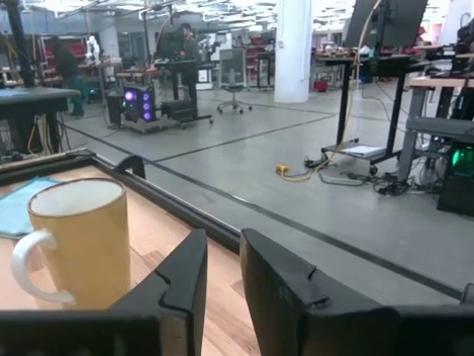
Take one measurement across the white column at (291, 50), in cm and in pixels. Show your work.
Real size: about 53.4 cm
Endpoints: (275, 50), (310, 52)
Size in pixels = sqrt((310 - 275)^2 + (52 - 50)^2) = 35 px
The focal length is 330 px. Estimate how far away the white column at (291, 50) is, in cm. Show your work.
Distance from the camera = focal length * real size / size in pixels = 330 * 53.4 / 35 = 503.5 cm
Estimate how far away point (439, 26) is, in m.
2.930
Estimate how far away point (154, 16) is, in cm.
508.4
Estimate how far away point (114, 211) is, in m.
0.307
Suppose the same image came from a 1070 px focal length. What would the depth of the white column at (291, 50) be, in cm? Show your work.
Distance from the camera = focal length * real size / size in pixels = 1070 * 53.4 / 35 = 1632.5 cm
